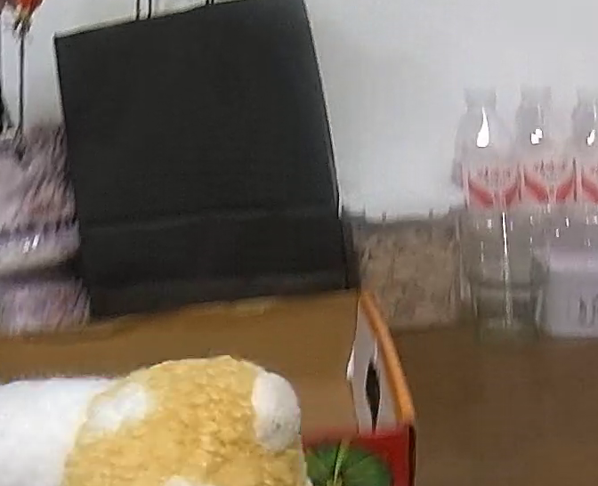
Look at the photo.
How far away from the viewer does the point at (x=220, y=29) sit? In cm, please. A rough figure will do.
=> About 59 centimetres.
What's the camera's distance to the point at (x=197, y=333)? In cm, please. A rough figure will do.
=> About 51 centimetres.
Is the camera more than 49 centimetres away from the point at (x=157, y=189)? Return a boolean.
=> True
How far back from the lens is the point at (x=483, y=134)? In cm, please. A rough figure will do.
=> About 65 centimetres.
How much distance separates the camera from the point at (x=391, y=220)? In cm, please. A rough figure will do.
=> About 61 centimetres.
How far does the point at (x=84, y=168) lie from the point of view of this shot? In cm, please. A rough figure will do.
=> About 62 centimetres.
